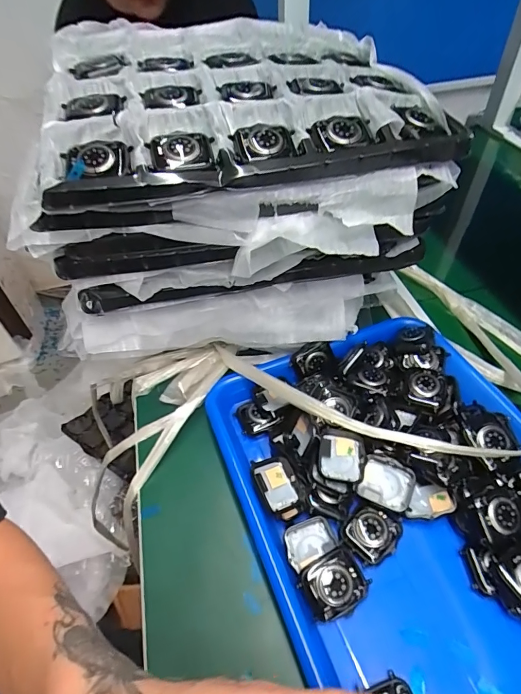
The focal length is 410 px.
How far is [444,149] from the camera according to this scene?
0.976ft

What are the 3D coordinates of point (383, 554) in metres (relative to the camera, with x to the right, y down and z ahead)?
(0.091, 0.154, 0.303)

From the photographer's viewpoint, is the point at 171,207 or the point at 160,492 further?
the point at 160,492

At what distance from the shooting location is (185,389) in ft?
1.262

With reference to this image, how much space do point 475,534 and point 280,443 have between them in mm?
163

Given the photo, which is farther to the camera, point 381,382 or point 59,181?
point 381,382

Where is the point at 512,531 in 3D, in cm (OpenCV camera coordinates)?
(17.8, 13.1, 28.9)

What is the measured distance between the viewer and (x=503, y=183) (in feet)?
3.489

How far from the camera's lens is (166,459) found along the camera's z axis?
0.376m

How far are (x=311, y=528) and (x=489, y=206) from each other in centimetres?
112.3

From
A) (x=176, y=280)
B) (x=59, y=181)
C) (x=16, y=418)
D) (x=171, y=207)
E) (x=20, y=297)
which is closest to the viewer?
(x=59, y=181)

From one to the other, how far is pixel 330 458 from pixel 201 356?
0.177 metres

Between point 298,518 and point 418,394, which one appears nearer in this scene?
point 298,518

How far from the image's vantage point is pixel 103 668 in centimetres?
19.2

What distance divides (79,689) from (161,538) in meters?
0.150

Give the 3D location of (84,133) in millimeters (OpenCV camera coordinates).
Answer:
(-126, -153, 293)

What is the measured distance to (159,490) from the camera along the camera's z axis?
36.1cm

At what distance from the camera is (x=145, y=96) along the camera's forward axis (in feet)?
1.061

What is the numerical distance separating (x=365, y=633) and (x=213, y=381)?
23.4 cm

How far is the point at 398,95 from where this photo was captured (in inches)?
12.76

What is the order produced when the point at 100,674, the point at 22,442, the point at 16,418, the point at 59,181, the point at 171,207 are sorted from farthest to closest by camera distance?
1. the point at 16,418
2. the point at 22,442
3. the point at 171,207
4. the point at 59,181
5. the point at 100,674

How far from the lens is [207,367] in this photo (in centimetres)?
41.1

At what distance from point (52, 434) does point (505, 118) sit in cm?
124.8
